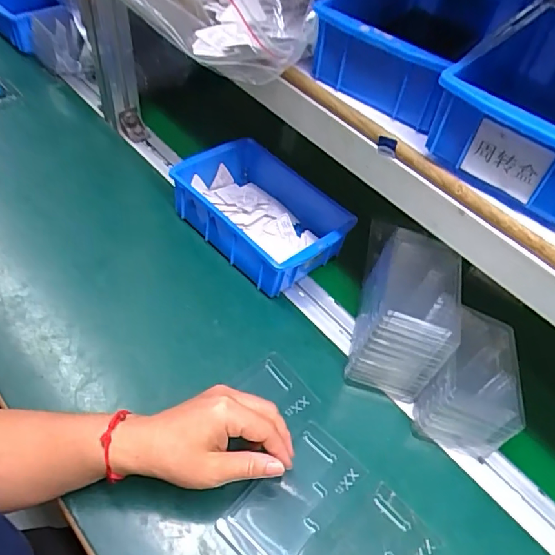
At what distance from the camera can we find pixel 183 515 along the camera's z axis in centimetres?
42.5

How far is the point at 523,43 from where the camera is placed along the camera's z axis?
17.03 inches

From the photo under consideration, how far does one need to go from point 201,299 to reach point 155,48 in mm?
369

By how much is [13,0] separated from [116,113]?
0.302 meters

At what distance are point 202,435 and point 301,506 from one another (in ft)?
0.424

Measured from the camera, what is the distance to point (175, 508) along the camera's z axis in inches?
16.86

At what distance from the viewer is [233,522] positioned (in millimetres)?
424

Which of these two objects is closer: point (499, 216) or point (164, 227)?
point (499, 216)

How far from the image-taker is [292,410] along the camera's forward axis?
483 millimetres

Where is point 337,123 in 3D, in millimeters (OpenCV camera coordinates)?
(54, -138, 448)

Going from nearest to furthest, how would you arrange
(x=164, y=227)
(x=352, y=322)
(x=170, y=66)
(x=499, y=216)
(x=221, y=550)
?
(x=499, y=216) → (x=221, y=550) → (x=352, y=322) → (x=164, y=227) → (x=170, y=66)

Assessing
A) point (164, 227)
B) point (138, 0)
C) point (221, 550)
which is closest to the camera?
point (221, 550)

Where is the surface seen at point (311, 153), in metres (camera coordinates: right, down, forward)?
(0.052, -0.188, 0.760)

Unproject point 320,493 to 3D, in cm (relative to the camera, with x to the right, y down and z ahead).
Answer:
(3.8, 19.2, 44.4)

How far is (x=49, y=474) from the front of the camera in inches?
15.21

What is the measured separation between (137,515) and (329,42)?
0.427 metres

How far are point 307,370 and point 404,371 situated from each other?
9.9 centimetres

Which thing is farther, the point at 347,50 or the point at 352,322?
the point at 352,322

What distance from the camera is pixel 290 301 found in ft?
1.901

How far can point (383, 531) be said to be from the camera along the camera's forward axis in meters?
0.430

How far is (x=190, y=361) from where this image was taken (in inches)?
20.48

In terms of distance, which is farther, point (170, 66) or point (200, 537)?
point (170, 66)

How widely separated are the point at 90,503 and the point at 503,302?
1.712ft
